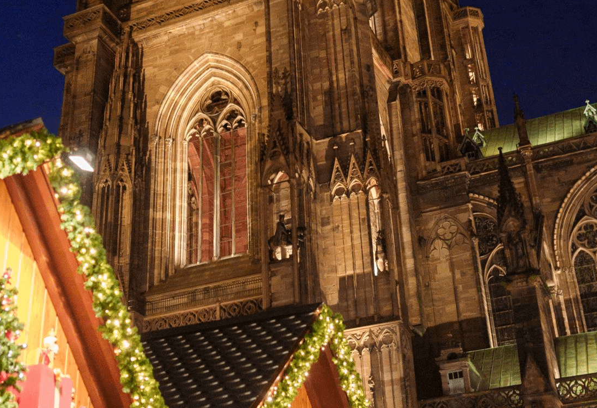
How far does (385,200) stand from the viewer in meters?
25.2

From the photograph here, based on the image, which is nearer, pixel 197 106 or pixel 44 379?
pixel 44 379

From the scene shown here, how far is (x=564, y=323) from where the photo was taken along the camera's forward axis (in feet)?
94.9

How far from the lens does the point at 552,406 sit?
2313 cm

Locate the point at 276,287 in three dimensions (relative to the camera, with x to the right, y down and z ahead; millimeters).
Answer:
(-541, 2071, 23494)

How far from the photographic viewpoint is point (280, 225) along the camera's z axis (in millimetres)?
24207

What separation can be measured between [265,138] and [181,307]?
5156 millimetres

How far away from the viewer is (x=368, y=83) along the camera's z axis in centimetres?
2709

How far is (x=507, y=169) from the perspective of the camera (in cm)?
3071

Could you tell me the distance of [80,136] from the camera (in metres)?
28.7

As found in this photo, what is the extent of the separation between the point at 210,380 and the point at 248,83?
21271mm

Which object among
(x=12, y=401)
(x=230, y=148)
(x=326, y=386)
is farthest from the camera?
(x=230, y=148)

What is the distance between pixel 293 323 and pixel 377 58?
24007 millimetres

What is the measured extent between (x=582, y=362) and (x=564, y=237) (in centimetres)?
456

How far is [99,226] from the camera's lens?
26.8 meters

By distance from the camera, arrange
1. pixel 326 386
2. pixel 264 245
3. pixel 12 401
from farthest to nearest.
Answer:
pixel 264 245, pixel 326 386, pixel 12 401

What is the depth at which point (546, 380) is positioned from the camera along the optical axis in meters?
23.6

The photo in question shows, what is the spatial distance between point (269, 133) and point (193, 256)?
4.66 metres

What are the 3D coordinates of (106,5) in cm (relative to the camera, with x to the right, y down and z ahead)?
(-633, -656, 3095)

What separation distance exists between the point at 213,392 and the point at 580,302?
76.4 feet

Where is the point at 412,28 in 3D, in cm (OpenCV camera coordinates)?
(430, -663, 3645)

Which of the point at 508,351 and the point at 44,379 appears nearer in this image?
the point at 44,379

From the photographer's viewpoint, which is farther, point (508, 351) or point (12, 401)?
point (508, 351)
